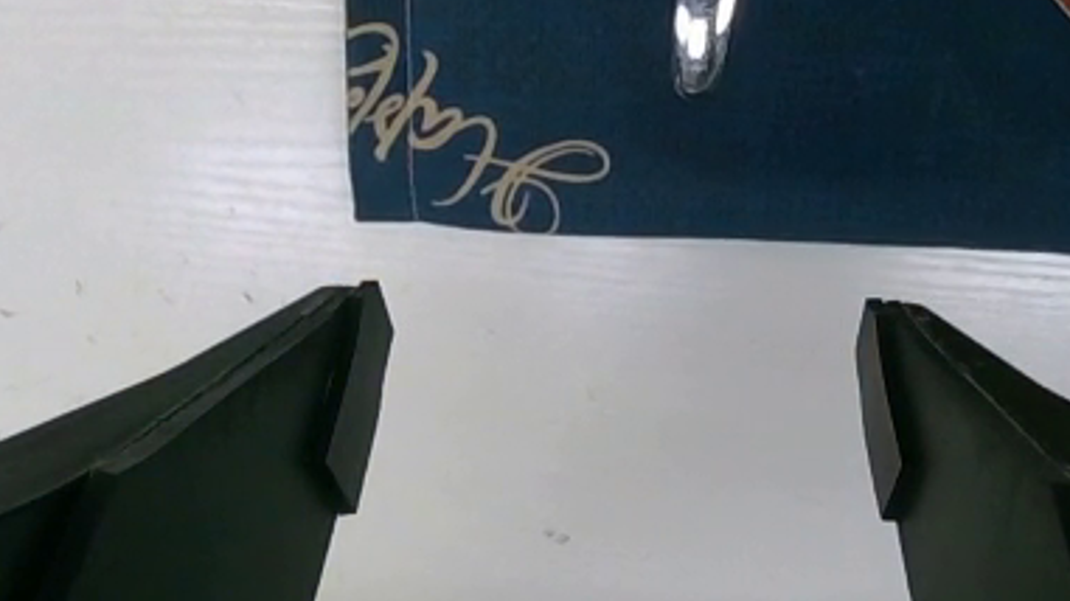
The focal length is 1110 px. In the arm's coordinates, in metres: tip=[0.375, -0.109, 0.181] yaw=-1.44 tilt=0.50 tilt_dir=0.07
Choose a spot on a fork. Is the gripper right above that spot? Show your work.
Fork: pixel (700, 37)
Going straight down, the gripper lands at: (619, 31)
Gap right in the image ~ 0.022 m
Gap up in the image ~ -0.002 m
Image right, in the arm's axes = (cos(yaw), sin(yaw)) = (cos(-1.44), sin(-1.44)) = (0.130, -0.991)
Image up, in the arm's axes = (-sin(yaw), cos(yaw)) = (0.991, 0.130)
Move = gap right * image right + gap up * image up = 0.022 * (0.130, -0.991) + (-0.002) * (0.991, 0.130) = (0.001, -0.022) m
Goal = tip + move = (0.375, -0.109) + (0.001, -0.022) = (0.376, -0.131) m
Length of the move = sqrt(0.001**2 + (-0.022)**2) = 0.022 m
Lined up (within 0.02 m)? 0.022 >= 0.02, so no
